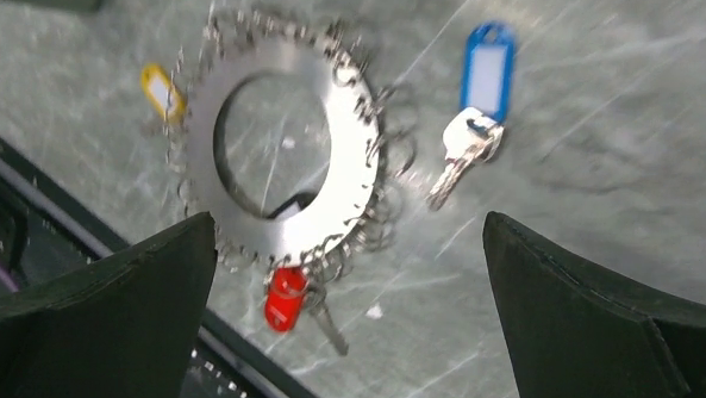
Question: side-to-side offset of the yellow tag seen at (x=156, y=84) from fingertips
Answer: left by 0.138 m

Question: Lateral offset direction of the blue tag seen at (x=489, y=51) relative to the TCP: left or right?
Answer: right

Question: How far ahead of the fingertips, in the direction they point, is the red key?
Answer: 0.033 m

Question: Please estimate how far the yellow tag seen at (x=156, y=84) lies ahead of the gripper tips along its pointing axis.
Answer: 0.163 m

Question: How far is the red key displaced sideways from the gripper fingers?
Answer: left by 0.044 m

Question: how far do the fingers have to go forward to get to the blue tag seen at (x=489, y=51)
Answer: 0.095 m

